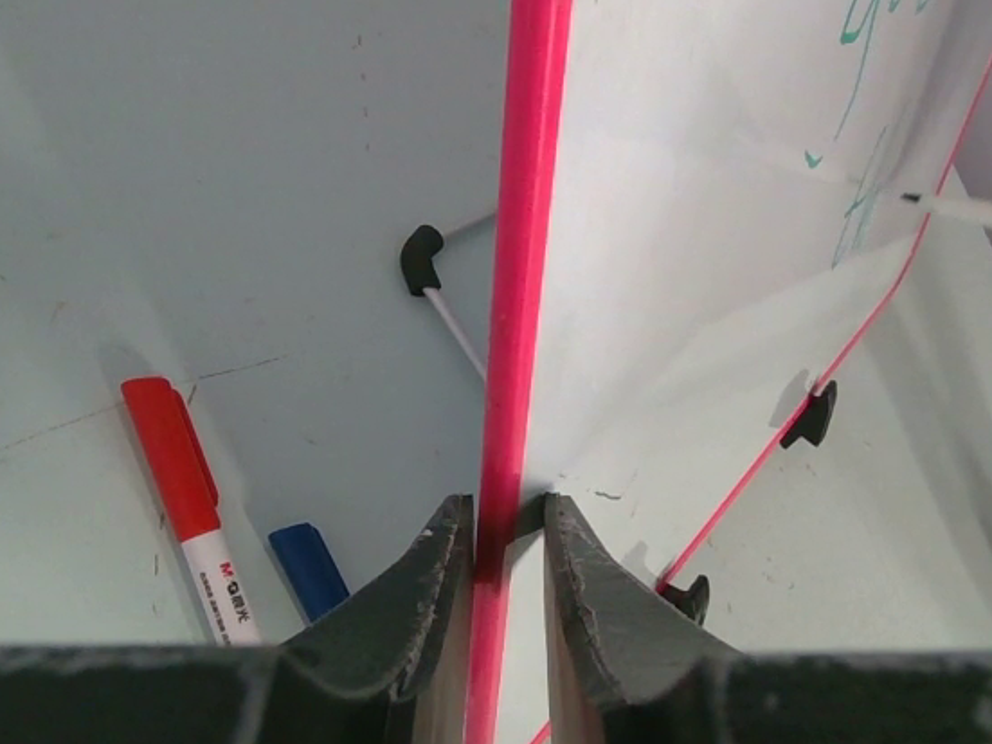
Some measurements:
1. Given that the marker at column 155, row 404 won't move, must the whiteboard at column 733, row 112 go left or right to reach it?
Left
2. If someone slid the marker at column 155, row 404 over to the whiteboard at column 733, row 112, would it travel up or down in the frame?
Up
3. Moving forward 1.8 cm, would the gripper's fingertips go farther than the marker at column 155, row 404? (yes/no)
No
